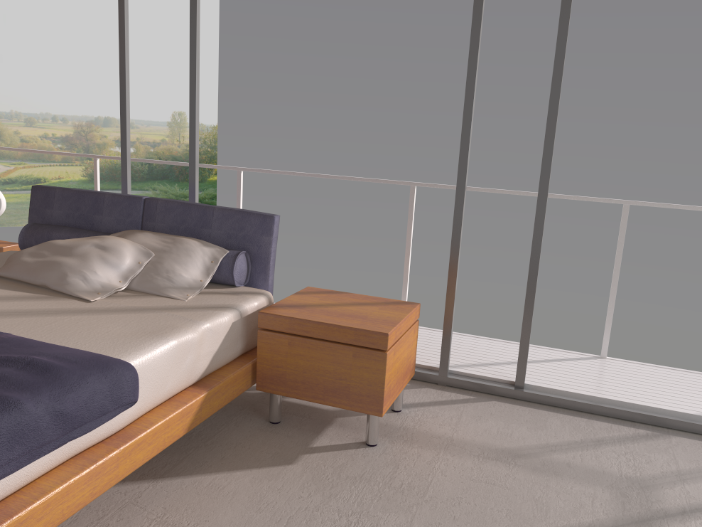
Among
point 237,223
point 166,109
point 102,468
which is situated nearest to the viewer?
point 102,468

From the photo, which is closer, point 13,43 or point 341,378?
point 341,378

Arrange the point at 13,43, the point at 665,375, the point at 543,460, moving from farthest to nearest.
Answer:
the point at 13,43, the point at 665,375, the point at 543,460

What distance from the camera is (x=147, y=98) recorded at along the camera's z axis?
2205 centimetres

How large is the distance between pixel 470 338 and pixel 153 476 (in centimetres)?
239

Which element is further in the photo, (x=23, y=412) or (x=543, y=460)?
(x=543, y=460)

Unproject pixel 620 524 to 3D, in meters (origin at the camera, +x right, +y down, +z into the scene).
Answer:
(1.02, 0.99, 2.39)

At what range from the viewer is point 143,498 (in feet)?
7.78

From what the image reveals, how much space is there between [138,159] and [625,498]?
4.10 m

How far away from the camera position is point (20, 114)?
66.3ft

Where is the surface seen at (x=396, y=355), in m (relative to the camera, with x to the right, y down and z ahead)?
(0.20, 0.42, 2.85)

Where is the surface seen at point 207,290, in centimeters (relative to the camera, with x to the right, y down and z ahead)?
(-72, 14, 316)

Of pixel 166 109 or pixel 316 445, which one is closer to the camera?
pixel 316 445

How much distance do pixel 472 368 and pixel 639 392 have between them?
2.99ft

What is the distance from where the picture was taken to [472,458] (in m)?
2.82

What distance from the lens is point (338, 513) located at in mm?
2352

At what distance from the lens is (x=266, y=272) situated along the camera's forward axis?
11.0ft

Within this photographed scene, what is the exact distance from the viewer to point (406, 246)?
4352 mm

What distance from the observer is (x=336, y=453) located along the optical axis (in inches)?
110

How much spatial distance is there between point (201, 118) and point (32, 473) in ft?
74.0

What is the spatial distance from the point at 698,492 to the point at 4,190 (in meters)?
22.1

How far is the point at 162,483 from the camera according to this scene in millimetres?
2477

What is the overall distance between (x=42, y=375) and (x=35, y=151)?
4.00m
